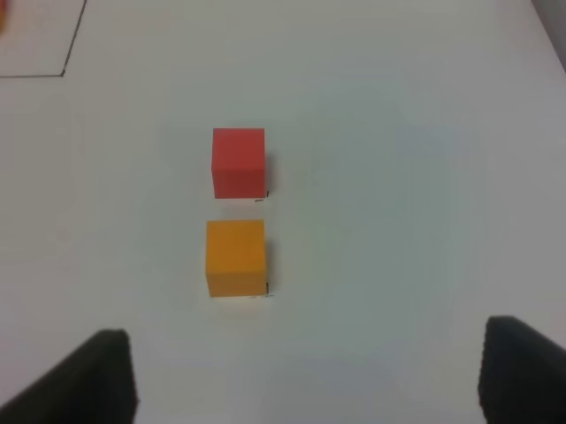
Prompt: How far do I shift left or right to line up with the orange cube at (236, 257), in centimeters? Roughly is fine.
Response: Approximately 3 cm to the left.

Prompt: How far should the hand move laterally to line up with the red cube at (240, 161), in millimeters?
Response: From here, 28 mm to the left.

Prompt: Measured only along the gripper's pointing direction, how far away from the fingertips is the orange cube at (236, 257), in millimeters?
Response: Roughly 226 mm.

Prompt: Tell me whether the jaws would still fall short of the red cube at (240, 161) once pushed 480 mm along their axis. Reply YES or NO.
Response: NO.

